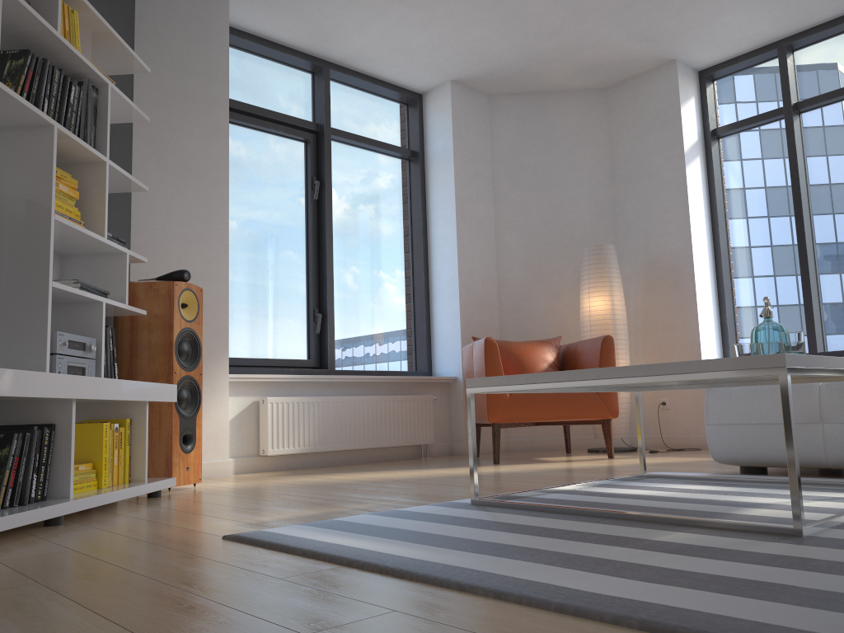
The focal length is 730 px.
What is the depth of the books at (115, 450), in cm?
310.9
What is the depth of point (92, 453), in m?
2.928
